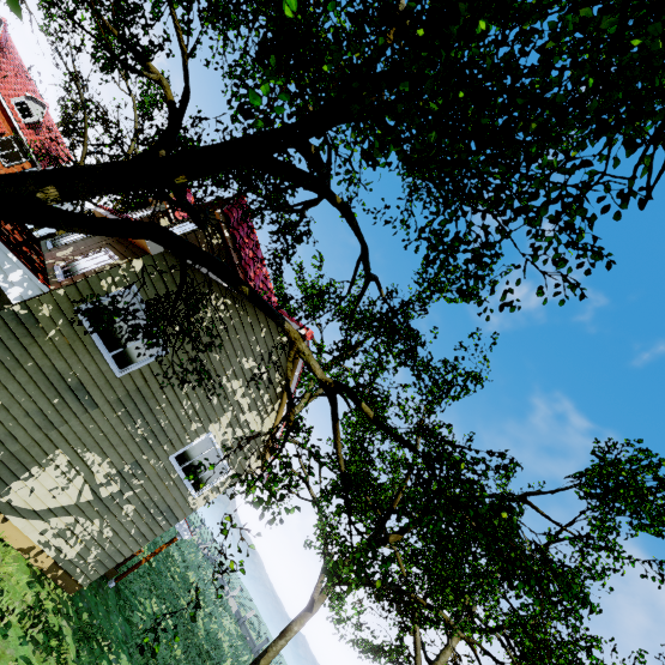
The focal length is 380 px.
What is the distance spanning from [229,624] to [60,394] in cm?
3604

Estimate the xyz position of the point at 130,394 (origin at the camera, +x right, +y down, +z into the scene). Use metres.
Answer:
(-5.32, 1.65, 9.67)

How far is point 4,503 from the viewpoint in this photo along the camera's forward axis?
859cm

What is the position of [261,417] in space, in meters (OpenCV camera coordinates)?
(-2.42, 2.87, 12.54)

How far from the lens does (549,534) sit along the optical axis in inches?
705

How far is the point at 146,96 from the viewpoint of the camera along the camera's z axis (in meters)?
26.3

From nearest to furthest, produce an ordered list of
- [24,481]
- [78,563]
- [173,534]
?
[24,481] < [78,563] < [173,534]

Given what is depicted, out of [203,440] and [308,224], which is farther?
[308,224]

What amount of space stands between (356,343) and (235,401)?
26.1 meters

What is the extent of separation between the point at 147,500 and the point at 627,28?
44.9 ft

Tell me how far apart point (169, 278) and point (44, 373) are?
3517 millimetres

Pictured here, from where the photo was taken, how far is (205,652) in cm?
2067

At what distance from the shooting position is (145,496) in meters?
10.8

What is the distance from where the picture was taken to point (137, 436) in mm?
10107

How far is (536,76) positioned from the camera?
5565 millimetres

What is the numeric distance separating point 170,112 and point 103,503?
32.4ft

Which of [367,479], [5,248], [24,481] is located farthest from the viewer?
[367,479]

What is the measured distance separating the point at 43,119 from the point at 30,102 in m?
1.49

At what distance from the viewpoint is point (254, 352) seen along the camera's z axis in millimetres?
11585

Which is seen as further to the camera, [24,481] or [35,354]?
[24,481]

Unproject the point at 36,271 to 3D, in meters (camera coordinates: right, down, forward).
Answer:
(-6.49, -1.31, 8.13)

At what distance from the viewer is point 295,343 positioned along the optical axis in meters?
5.22

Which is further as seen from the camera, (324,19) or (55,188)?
(324,19)
